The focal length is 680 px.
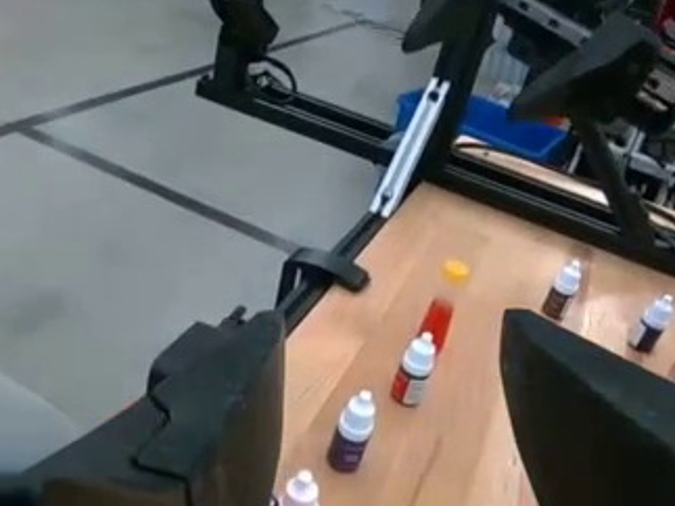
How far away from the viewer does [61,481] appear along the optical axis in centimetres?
3.8

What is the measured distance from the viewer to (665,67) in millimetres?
336

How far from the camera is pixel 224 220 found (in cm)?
219.7

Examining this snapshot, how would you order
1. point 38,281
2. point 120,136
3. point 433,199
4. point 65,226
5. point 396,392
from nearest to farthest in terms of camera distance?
1. point 396,392
2. point 433,199
3. point 38,281
4. point 65,226
5. point 120,136

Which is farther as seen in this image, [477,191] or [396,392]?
[477,191]

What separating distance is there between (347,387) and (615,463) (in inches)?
14.07

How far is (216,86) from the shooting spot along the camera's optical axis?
29.92 inches

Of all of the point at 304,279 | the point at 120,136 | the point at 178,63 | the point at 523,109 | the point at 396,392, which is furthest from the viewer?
the point at 178,63

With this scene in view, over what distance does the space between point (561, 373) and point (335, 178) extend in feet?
8.516

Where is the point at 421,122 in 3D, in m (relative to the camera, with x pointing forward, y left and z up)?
(0.657, -0.081, 0.128)

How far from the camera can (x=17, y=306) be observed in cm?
162.6

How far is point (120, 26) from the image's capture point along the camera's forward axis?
143.75 inches

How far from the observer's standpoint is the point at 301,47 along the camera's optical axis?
12.396 feet

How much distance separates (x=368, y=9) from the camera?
4.791 m

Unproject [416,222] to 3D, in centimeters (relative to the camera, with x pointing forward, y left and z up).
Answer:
(63.5, -7.4, 2.9)

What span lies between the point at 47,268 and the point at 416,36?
5.402 ft

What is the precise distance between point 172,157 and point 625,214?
2.073 m

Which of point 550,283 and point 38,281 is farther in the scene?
point 38,281

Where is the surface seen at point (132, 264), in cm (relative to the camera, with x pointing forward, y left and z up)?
(188.3, 57.1, -3.1)

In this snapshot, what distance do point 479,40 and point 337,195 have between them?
1908 millimetres

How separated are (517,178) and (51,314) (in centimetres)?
128.6

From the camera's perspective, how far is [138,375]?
1532 mm
